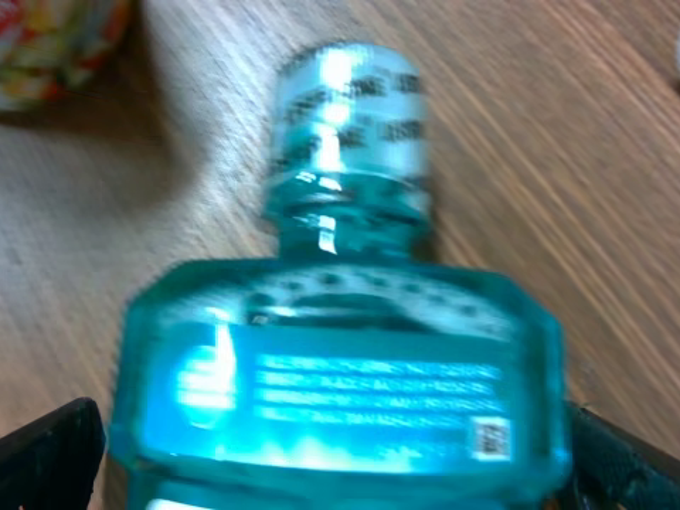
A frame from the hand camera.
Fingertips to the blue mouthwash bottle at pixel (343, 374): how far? 1.1 inches
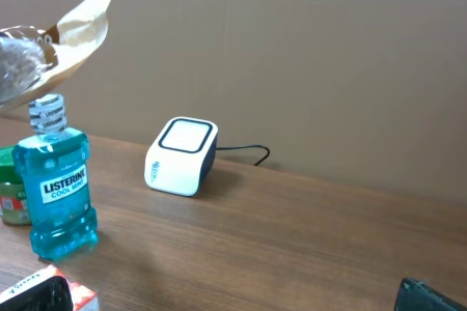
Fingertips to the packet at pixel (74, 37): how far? 7.6 inches
